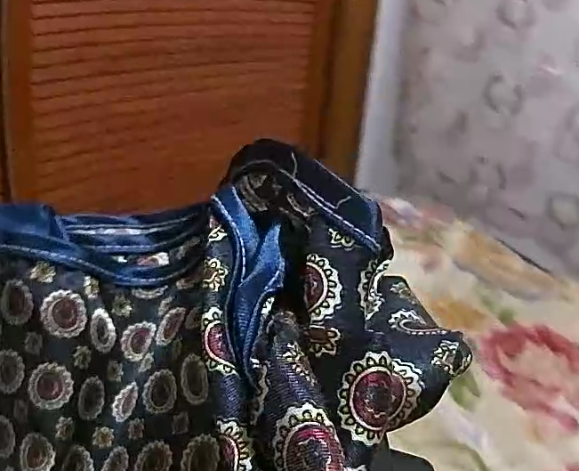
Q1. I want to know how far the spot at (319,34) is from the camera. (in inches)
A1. 45.4 inches

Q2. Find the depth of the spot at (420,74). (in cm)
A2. 202.6 centimeters

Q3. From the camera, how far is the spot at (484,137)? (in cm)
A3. 190.8 centimeters

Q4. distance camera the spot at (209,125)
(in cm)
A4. 102.4 centimeters

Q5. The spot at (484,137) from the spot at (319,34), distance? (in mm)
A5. 999 millimeters

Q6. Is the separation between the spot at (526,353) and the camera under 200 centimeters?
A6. yes

